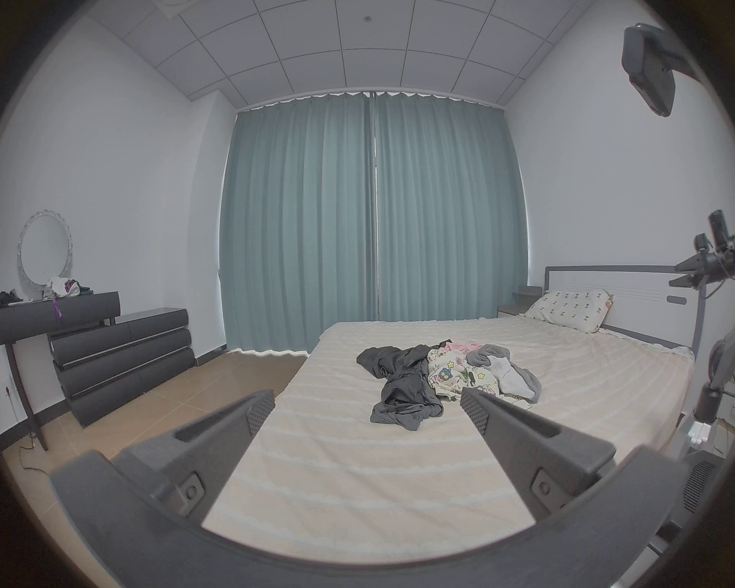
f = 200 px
Distance of the spot at (497, 184) from the lens in meters? Digits only.
Answer: 1.7
Which has the larger depth value, the spot at (296, 445) or the spot at (472, 125)?
Answer: spot at (472, 125)
Looking at this photo, what's the depth of the spot at (362, 164) in meters? Digits only.
Answer: 1.7
How long would a straight line from the spot at (472, 125) to the spot at (242, 349) be in meters? Digits only.
Answer: 3.6
